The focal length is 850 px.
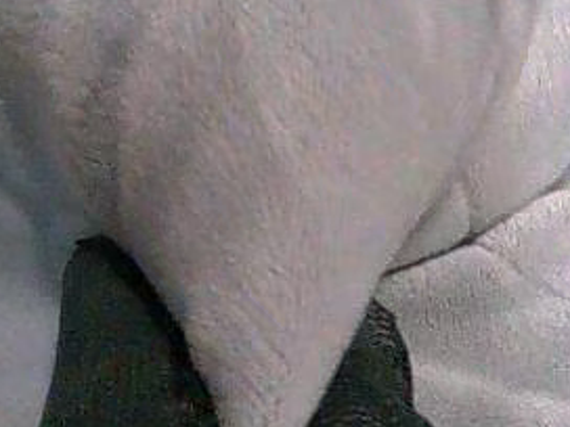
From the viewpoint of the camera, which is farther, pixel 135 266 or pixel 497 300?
pixel 497 300

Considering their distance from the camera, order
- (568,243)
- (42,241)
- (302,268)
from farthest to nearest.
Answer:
(568,243) > (42,241) > (302,268)

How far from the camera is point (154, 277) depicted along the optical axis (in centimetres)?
6.8

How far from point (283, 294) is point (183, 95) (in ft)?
0.055

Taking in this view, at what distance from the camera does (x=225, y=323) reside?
0.207 feet

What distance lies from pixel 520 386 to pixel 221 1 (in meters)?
0.067

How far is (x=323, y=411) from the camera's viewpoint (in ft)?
0.208

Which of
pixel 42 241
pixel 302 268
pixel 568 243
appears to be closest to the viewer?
pixel 302 268

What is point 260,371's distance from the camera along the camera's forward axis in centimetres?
6.3

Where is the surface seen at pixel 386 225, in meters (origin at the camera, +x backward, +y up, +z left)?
(-0.067, -0.001, -0.008)

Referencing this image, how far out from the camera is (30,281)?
9.7 cm

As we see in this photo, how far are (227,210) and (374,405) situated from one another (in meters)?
0.018

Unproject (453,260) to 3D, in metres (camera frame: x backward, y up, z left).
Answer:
(-0.111, -0.006, -0.021)

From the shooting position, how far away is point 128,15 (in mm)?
66

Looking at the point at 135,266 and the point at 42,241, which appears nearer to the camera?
the point at 135,266

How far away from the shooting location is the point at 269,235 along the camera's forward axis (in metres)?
0.063

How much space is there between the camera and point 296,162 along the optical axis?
0.063 meters

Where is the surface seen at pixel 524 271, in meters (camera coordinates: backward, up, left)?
(-0.113, -0.007, -0.030)

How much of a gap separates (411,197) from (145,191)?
0.021 meters

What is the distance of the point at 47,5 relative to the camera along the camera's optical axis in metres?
0.069

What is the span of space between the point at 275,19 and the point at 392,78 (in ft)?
0.033
